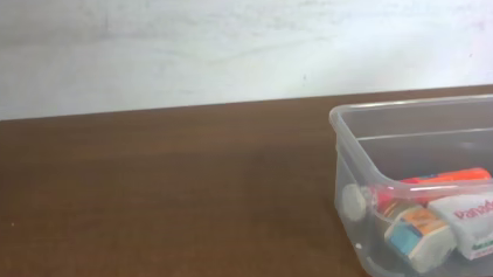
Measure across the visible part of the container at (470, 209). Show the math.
Real span ≈ 15.9 cm
Edge pixels: (464, 97), (475, 276)
Span in pixels = √((475 - 464)² + (276 - 97)²) = 179 px
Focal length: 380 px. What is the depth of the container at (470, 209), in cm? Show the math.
Depth = focal length × real span / span in pixels = 380 × 15.9 / 179 = 33.8 cm
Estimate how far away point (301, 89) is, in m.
0.627
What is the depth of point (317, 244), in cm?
33.8
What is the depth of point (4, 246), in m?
0.363
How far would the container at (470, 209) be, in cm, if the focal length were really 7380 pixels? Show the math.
Depth = focal length × real span / span in pixels = 7380 × 15.9 / 179 = 655.5 cm
